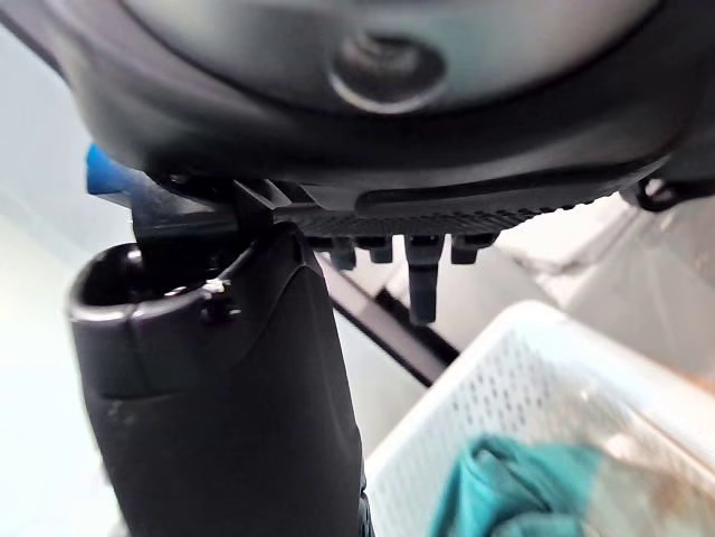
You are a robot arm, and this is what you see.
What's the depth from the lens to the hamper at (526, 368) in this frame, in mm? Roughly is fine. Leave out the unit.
237
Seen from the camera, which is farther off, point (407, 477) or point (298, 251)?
point (407, 477)
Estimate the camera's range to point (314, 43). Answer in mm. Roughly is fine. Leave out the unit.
44
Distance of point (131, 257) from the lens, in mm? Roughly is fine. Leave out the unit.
61
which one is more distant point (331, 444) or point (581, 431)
point (581, 431)
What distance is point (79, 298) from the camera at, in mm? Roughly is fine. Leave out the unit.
53
